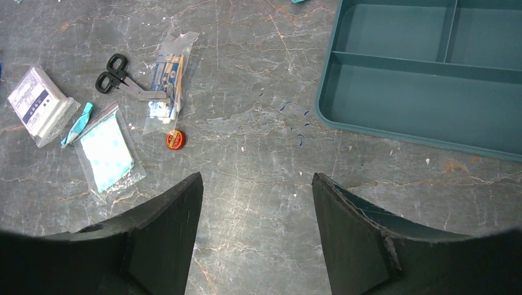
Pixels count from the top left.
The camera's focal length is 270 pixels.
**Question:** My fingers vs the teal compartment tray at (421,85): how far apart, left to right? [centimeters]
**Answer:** 16.5 cm to the right

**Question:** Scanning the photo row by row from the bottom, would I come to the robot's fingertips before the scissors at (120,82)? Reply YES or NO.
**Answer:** YES

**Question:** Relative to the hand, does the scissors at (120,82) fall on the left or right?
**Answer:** Left

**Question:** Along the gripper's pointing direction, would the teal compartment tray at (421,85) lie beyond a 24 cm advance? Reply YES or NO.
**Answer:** NO

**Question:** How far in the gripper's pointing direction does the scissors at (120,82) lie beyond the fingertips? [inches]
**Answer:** Around 8.8 in

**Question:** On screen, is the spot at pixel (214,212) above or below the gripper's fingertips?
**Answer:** Below

